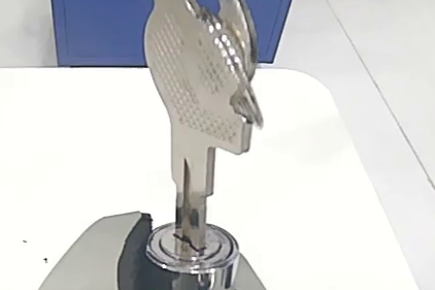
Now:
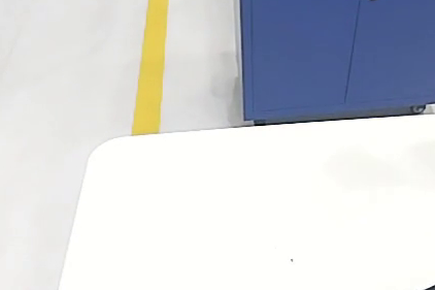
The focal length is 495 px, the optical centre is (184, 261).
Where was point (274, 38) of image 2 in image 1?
out of view
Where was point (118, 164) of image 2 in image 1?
out of view
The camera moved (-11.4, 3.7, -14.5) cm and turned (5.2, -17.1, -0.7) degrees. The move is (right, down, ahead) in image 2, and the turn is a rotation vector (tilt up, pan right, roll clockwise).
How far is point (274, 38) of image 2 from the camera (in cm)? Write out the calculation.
In image 1: out of view, so can't triangulate
Depth by eye ≈ 134.5 cm
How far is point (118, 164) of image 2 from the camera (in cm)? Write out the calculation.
In image 1: out of view, so can't triangulate
Depth by eye ≈ 71.4 cm
